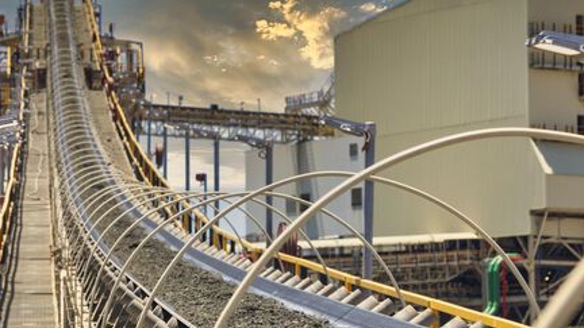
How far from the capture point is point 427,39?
54841 mm

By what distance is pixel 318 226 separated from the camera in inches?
2444

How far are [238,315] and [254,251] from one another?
1054cm

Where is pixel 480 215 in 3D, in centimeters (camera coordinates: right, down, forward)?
(856, 233, 5099)

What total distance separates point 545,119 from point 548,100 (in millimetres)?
983

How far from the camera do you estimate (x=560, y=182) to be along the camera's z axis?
47914 millimetres

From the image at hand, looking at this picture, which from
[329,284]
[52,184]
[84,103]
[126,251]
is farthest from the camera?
[84,103]

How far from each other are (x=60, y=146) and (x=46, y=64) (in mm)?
16001

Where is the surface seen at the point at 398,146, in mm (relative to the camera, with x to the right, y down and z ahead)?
(5392, -893, 56993)

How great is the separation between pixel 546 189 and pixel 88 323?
117 feet

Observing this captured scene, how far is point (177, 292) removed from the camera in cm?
1460

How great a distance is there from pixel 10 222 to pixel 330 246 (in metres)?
23.0

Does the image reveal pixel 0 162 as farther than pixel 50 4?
No

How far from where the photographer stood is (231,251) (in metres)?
24.8

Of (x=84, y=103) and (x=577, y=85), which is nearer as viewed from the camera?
(x=84, y=103)

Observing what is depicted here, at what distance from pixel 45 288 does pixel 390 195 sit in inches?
1393

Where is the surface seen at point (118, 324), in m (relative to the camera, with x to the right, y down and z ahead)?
(-2.57, 2.38, 16.46)

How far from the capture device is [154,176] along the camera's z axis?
120 ft

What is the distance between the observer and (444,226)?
5367cm

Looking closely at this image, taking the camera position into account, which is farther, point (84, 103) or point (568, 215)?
point (568, 215)

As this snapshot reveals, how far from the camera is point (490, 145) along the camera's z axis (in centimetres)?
5072

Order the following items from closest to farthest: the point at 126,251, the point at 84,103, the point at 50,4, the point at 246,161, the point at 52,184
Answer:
1. the point at 126,251
2. the point at 52,184
3. the point at 84,103
4. the point at 50,4
5. the point at 246,161

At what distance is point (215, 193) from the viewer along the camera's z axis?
47.1 ft
